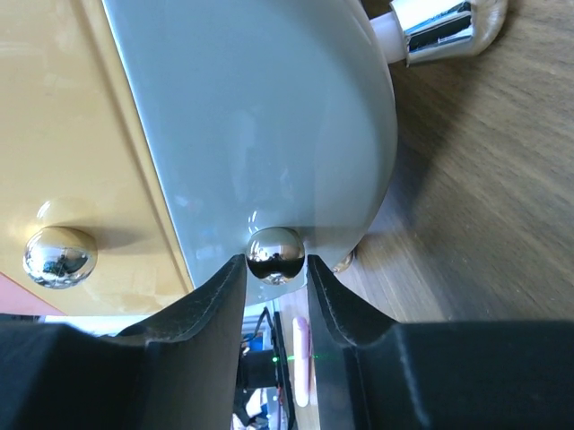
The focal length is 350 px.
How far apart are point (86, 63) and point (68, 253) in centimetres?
7.2

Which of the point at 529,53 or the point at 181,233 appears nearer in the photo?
the point at 529,53

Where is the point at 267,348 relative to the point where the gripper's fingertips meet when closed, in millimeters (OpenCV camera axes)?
(-37, 240, 540)

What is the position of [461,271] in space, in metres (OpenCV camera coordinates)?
(0.058, 0.019, 0.118)

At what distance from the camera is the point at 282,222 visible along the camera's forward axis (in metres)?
0.135

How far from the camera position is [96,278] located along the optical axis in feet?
0.520

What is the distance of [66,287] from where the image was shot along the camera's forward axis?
0.418 feet

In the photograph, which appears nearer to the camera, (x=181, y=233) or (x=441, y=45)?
(x=441, y=45)

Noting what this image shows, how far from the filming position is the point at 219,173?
0.360 feet

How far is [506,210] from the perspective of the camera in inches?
3.83

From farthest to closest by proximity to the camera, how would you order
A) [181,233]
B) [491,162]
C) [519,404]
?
[181,233]
[491,162]
[519,404]

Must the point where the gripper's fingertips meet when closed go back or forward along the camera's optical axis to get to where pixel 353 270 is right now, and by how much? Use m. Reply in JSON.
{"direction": "forward", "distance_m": 0.079}

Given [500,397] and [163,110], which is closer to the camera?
[500,397]

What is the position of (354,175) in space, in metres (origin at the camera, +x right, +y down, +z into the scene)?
(0.021, -0.014, 0.116)

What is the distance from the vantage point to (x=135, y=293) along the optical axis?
0.175 metres

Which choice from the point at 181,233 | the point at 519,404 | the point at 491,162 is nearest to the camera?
the point at 519,404

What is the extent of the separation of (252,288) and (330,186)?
7.6cm

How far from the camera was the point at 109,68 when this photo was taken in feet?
0.262

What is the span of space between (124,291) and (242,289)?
73mm

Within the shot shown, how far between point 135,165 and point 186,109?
27mm

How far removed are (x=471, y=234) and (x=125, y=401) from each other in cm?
10.5

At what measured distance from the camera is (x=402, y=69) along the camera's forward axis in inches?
5.96

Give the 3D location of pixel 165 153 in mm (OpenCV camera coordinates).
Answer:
(-36, -18, 102)

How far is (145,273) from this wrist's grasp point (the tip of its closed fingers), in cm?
6.0

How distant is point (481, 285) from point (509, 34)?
7.2 cm

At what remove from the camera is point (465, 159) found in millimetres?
113

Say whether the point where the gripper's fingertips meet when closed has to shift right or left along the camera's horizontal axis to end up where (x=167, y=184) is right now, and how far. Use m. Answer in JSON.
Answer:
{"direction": "left", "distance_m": 0.033}
